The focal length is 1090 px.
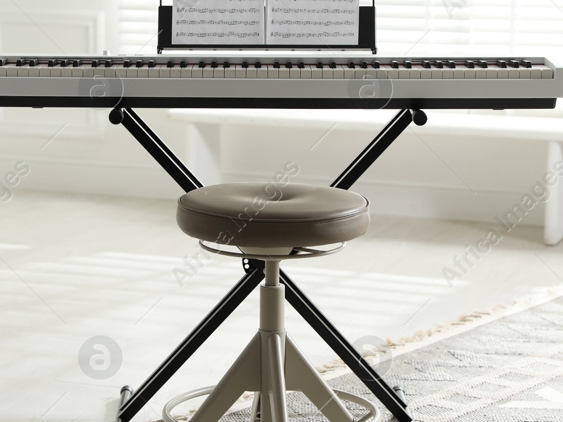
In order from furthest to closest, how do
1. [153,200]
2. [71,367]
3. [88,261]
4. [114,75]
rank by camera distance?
[153,200]
[88,261]
[71,367]
[114,75]

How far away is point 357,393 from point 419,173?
214cm

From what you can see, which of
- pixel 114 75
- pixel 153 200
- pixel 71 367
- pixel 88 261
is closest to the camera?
pixel 114 75

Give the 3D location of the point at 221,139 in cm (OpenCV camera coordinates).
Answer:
(-27, -32, 492)

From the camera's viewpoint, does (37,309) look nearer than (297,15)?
No

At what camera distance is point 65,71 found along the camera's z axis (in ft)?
7.24

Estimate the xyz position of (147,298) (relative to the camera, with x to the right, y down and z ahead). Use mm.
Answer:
(-427, 278, 3459)

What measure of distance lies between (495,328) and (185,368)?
945 millimetres

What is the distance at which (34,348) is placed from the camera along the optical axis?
299 centimetres

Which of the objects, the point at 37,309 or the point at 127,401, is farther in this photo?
the point at 37,309

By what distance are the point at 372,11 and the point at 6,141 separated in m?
3.14

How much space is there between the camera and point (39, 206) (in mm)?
4777

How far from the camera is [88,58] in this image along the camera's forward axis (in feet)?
7.54

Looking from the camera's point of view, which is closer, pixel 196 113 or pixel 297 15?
pixel 297 15

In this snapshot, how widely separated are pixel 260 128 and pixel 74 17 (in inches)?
39.7

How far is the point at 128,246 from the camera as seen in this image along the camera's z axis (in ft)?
13.6

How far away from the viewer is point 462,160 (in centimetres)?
465

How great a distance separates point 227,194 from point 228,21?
18.3 inches

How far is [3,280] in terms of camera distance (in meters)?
3.63

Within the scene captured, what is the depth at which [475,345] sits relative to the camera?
10.0 feet

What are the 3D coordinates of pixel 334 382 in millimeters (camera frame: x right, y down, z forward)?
(132, 430, 2747)

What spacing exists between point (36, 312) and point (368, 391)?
3.73ft

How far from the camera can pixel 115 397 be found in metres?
2.66
